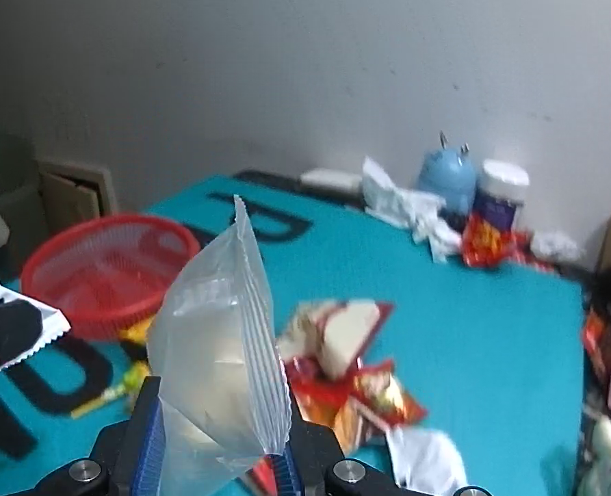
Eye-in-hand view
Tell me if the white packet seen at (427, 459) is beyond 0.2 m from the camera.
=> Yep
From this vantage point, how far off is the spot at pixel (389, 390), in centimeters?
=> Around 28.9 cm
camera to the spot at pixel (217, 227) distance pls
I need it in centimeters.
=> Around 54.1 cm
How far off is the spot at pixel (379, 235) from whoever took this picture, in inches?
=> Around 21.3 in
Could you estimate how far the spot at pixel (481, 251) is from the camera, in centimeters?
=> Around 47.9 cm
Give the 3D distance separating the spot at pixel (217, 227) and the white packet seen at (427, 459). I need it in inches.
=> Around 15.5 in
